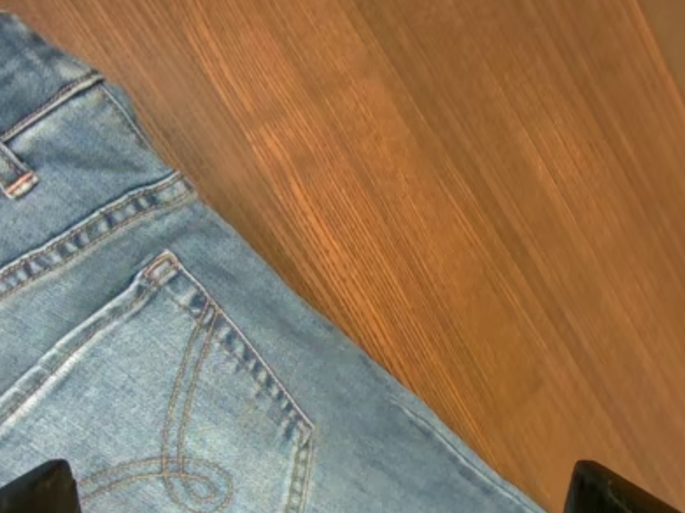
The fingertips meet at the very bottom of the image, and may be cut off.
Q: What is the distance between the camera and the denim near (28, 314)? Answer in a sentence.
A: In camera coordinates, the denim near (28, 314) has a depth of 25 cm.
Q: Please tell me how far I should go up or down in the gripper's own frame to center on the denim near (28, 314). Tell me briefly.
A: It's 5 cm down.
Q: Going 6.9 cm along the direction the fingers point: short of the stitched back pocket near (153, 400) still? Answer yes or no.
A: yes
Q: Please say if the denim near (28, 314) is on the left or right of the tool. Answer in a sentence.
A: To reach the denim near (28, 314), the hand has to go left.
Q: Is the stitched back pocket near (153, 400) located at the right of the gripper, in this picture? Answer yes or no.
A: no
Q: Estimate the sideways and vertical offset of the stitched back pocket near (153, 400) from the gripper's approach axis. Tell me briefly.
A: You'd move 8 cm to the left and 9 cm down.
